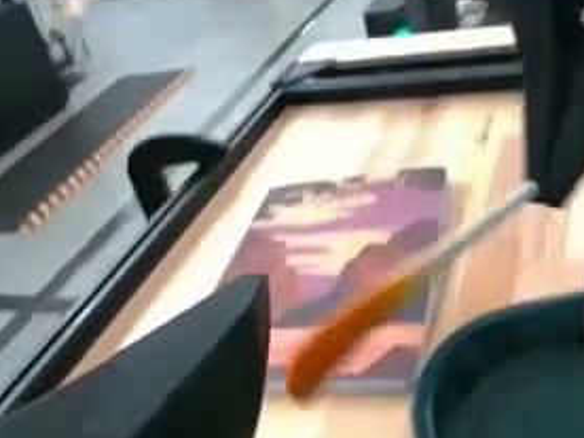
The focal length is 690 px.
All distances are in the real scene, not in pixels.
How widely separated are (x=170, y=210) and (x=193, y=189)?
33mm

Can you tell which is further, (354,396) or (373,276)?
(373,276)

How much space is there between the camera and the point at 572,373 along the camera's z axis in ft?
1.14

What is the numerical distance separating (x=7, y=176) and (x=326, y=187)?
279.6cm

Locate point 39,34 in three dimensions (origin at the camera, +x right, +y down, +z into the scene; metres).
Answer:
(-1.237, -0.913, 3.505)

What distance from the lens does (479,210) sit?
49.0cm

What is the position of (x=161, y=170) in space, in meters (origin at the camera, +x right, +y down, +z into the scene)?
(-0.119, -0.046, 0.655)

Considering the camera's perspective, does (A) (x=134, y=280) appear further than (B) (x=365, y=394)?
Yes

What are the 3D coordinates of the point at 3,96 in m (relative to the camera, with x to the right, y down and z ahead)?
(-1.316, -0.569, 3.296)

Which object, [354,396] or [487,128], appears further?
[487,128]

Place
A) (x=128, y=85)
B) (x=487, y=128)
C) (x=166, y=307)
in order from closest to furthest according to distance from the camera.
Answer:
(x=166, y=307)
(x=487, y=128)
(x=128, y=85)

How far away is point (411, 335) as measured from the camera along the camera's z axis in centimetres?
39.7

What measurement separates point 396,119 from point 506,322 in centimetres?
32.1

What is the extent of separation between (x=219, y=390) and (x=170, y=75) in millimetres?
3699

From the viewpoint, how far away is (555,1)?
0.22 m

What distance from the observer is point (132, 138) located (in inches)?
120.24

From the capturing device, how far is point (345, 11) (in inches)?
149.19

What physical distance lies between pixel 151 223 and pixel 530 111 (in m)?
0.39

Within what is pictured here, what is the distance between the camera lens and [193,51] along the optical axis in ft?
12.77

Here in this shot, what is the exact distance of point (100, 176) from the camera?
9.257ft

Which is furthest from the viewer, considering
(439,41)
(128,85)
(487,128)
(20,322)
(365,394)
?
(128,85)

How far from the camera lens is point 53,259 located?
2368 mm
